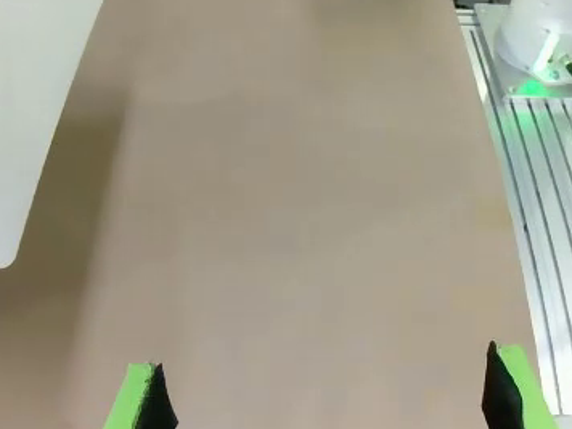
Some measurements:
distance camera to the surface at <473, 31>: 95 centimeters
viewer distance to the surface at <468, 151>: 62 centimeters
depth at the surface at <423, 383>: 47 centimeters
